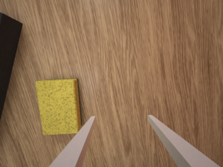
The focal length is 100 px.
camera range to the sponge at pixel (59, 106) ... 203 mm
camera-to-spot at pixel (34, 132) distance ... 242 mm
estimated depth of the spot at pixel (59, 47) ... 216 mm
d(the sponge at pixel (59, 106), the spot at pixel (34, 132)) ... 111 mm
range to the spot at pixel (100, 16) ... 210 mm
